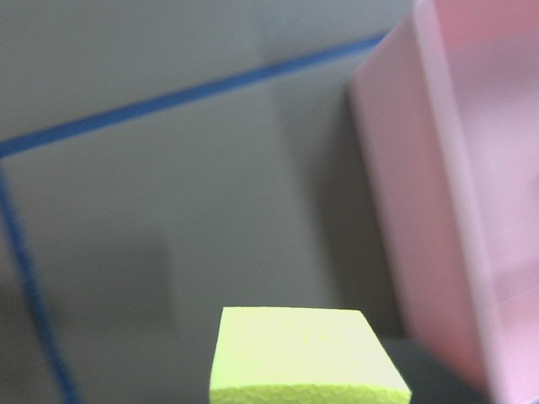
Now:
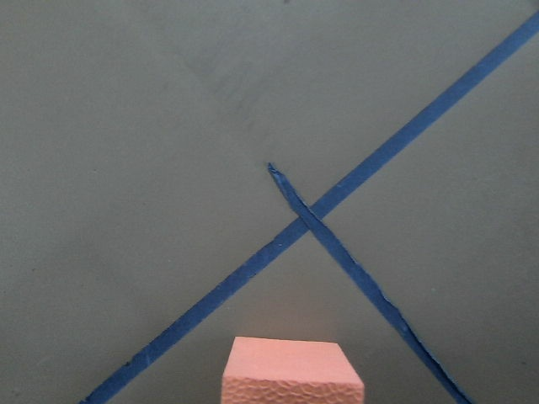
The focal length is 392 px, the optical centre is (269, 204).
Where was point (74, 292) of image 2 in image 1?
out of view
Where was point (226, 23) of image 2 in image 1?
out of view
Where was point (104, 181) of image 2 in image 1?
out of view
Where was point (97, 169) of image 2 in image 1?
out of view
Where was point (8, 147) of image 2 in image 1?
out of view
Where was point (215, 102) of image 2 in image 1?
out of view
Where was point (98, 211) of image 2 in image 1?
out of view
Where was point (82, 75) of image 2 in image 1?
out of view
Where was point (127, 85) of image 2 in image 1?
out of view
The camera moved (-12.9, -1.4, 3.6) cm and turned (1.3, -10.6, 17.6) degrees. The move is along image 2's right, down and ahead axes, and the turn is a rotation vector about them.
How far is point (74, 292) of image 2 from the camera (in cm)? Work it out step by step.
In image 1: out of view, so can't triangulate
Depth ≈ 22.6 cm
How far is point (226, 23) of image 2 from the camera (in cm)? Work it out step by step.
In image 1: out of view, so can't triangulate
Depth ≈ 23.8 cm
